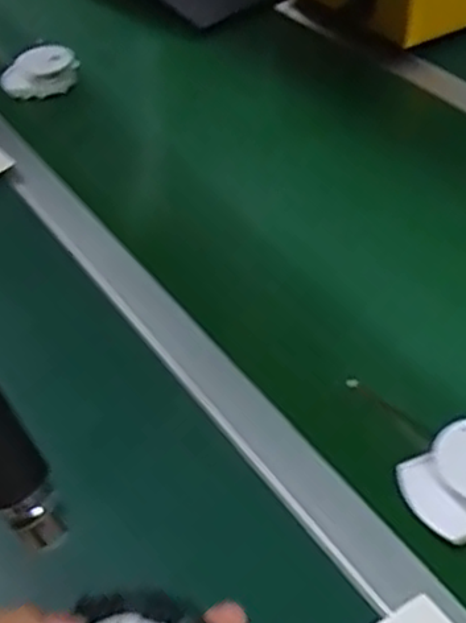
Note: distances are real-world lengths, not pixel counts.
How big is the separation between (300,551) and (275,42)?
599 mm

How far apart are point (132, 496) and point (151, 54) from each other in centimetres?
91.1

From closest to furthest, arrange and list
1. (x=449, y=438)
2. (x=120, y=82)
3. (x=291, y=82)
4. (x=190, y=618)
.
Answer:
(x=190, y=618), (x=449, y=438), (x=291, y=82), (x=120, y=82)

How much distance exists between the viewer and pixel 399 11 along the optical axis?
0.948 metres

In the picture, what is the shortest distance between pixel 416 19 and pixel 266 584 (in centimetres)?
62.5

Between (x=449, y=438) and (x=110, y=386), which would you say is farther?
(x=110, y=386)

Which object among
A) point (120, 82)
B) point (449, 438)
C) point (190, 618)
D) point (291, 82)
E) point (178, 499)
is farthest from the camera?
point (120, 82)

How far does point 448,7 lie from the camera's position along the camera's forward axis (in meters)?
0.958

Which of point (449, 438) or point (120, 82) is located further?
point (120, 82)

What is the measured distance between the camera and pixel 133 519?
0.765 metres

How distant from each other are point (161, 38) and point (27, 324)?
0.774 meters

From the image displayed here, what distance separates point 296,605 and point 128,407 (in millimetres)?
251

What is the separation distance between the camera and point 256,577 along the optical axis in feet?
2.691

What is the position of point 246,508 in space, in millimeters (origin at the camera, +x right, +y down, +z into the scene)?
(12, 186, 814)

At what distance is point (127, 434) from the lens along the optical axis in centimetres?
77.0

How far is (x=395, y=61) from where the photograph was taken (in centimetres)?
97.9

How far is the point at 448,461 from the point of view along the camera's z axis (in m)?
0.555

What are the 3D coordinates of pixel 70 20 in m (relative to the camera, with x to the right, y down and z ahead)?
(-0.262, -0.470, 1.340)

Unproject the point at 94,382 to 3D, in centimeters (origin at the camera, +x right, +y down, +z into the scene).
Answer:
(-13.1, 6.6, 80.3)

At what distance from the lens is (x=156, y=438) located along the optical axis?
76.3cm

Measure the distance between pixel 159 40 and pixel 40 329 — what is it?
2.548 feet

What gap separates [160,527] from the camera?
0.779m

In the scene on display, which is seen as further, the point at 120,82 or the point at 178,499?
the point at 120,82
